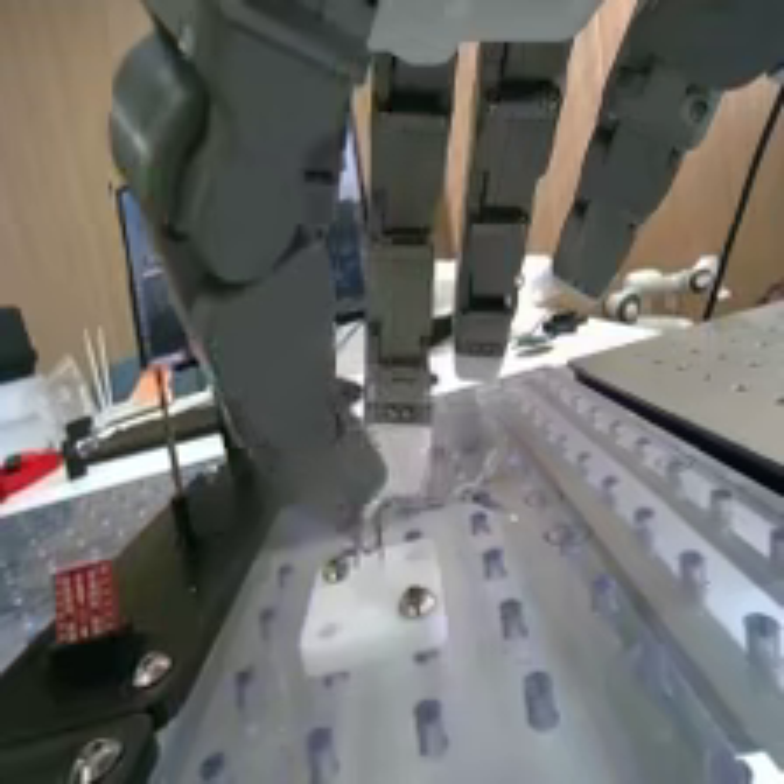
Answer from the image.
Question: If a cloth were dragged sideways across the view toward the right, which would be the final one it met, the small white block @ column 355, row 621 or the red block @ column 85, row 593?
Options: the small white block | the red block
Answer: the small white block

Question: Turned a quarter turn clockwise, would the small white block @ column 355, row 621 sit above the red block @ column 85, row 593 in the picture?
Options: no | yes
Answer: no

